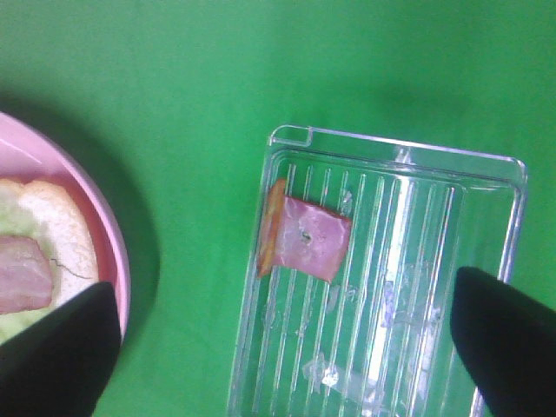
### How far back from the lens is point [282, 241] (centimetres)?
26.2 cm

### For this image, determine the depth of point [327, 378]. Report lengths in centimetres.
27.7 cm

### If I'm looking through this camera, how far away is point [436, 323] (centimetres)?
27.7 cm

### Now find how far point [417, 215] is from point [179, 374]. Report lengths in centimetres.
18.0 cm

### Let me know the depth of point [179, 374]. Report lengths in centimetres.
27.8 cm

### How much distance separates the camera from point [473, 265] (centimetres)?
27.5 cm

